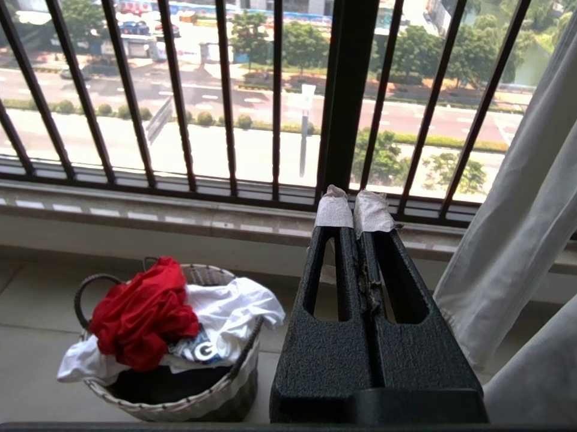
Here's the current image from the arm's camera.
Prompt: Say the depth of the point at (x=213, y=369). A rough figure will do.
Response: It's about 31 in away.

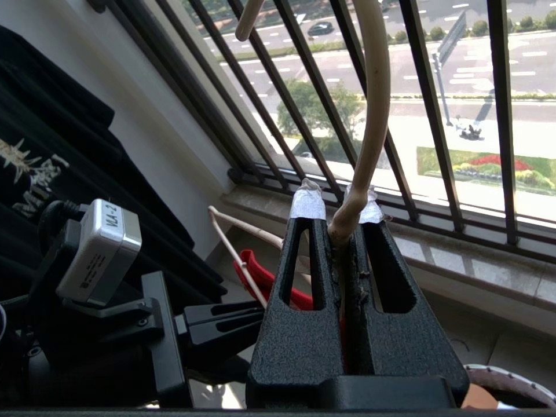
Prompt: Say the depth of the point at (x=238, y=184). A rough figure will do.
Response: It's about 64 in away.

